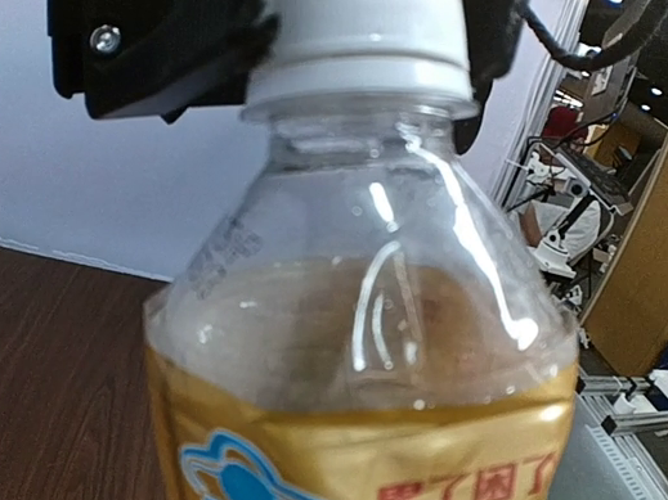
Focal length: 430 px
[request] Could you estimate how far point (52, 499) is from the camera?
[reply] The distance between the camera and point (52, 499) comes out to 11.7 inches.
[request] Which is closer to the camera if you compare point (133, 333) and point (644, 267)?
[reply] For point (133, 333) versus point (644, 267), closer to the camera is point (133, 333).
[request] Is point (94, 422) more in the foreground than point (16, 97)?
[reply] yep
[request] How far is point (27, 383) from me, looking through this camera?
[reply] Seen from the camera, point (27, 383) lies at a depth of 15.8 inches.
